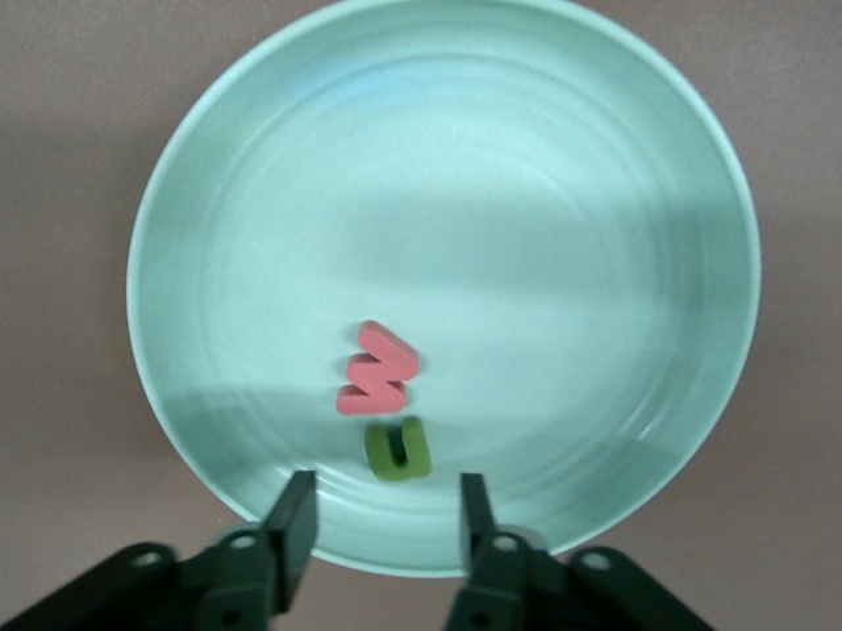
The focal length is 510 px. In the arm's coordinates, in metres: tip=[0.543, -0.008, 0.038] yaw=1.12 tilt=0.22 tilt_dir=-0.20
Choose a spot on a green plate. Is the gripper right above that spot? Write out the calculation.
Green plate: pixel (632, 196)
Going straight down, the gripper lands at: (390, 443)
Offset right in the image ≈ 0.082 m
Offset up in the image ≈ 0.093 m
Image right, in the arm's axes = (cos(yaw), sin(yaw)) = (cos(1.12), sin(1.12)) = (0.436, 0.900)
Image up, in the arm's axes = (-sin(yaw), cos(yaw)) = (-0.900, 0.436)
Move = offset right · image right + offset up · image up = 0.082 · (0.436, 0.900) + 0.093 · (-0.900, 0.436) = (-0.048, 0.114) m
Goal = tip + move = (0.543, -0.008) + (-0.048, 0.114) = (0.495, 0.106) m
Length of the move = √((-0.048)² + 0.114²) = 0.124 m
Lined up (within 0.02 m)? 0.124 ≥ 0.02, so no
